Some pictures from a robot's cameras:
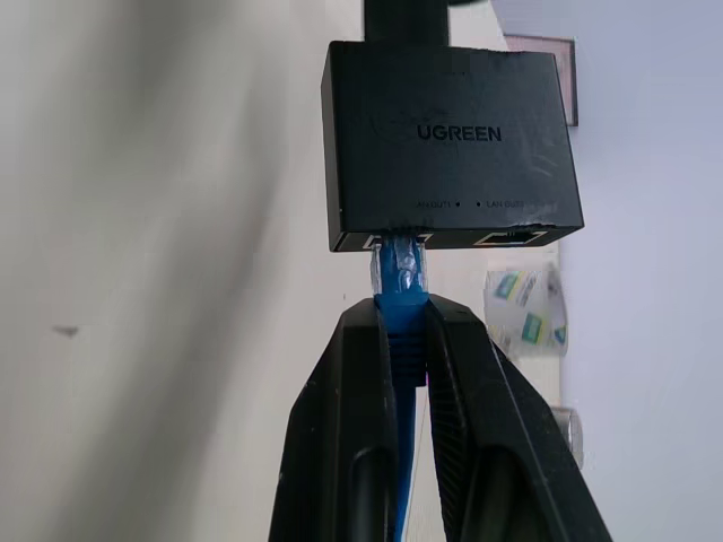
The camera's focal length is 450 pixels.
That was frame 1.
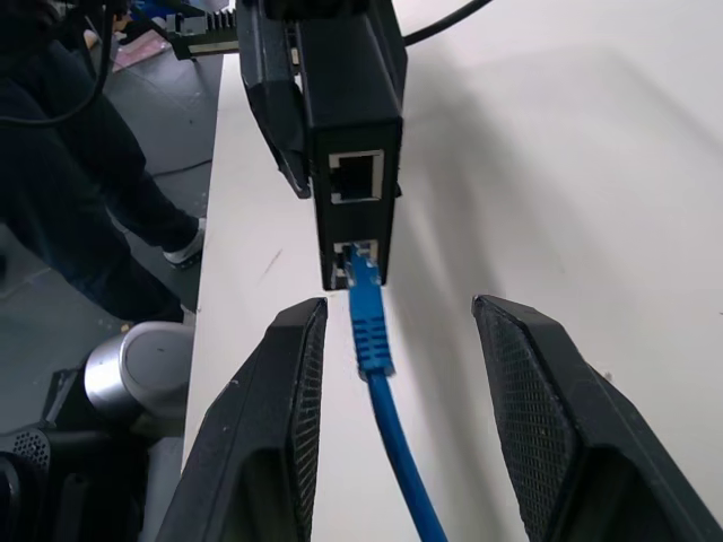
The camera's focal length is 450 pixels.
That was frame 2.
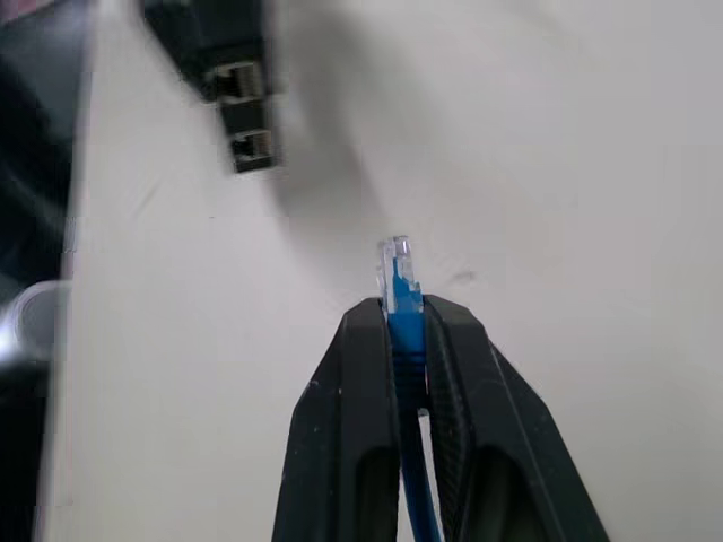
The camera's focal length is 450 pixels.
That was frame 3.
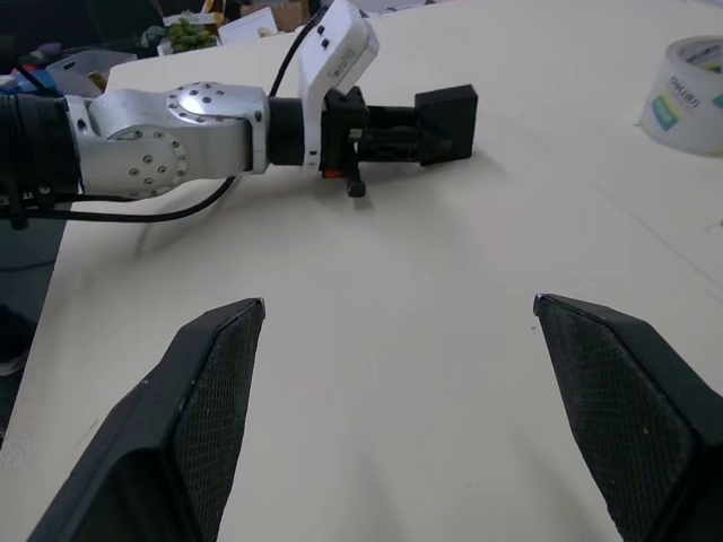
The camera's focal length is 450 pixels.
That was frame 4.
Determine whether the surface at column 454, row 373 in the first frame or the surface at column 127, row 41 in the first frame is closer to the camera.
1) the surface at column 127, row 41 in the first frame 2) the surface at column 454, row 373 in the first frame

2)

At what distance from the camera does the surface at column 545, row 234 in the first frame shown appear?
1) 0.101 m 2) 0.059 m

1)

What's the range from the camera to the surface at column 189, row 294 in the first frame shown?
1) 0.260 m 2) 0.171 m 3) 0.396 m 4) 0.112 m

2)

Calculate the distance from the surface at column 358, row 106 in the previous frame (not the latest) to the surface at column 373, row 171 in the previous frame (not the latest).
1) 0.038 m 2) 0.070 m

1)

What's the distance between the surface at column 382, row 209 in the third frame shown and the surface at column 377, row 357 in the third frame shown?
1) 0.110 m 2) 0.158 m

1)

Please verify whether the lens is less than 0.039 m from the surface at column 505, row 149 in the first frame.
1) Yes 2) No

2)

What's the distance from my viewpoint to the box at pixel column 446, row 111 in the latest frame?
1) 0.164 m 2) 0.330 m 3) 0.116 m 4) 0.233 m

2)

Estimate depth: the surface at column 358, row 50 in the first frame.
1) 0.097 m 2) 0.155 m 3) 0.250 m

1)

